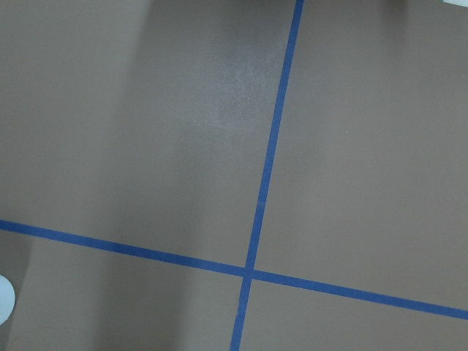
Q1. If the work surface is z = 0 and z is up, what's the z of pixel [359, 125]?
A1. about 0.0 inches

